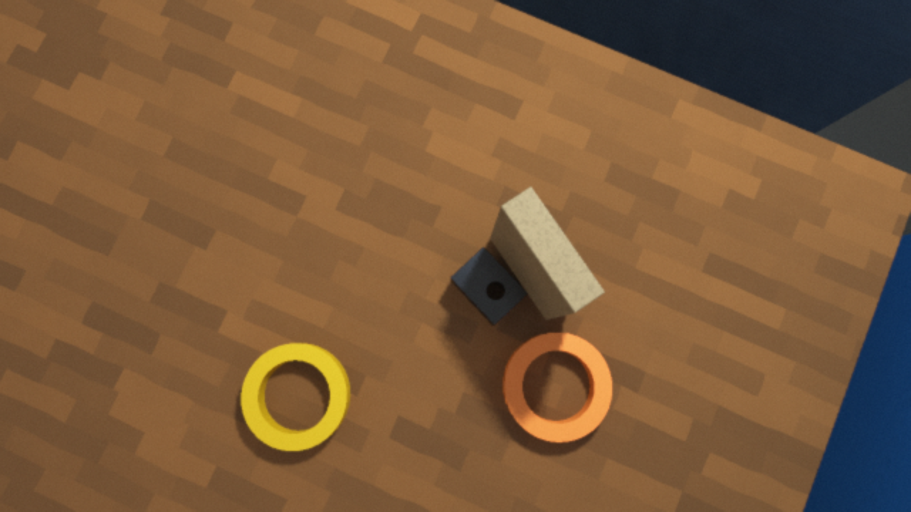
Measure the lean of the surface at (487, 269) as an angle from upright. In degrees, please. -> 90
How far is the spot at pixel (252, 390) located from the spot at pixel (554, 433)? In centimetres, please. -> 31.9
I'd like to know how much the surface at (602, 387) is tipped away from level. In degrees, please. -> 0
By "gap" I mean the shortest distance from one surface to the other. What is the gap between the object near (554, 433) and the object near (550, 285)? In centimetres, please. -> 1.5
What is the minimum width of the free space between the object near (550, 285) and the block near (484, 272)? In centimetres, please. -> 0.5
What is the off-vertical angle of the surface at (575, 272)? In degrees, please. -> 90
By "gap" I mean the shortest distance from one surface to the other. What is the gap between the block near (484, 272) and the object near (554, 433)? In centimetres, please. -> 3.6
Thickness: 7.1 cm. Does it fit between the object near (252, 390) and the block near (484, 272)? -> yes
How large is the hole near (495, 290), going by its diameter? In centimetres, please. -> 2.0
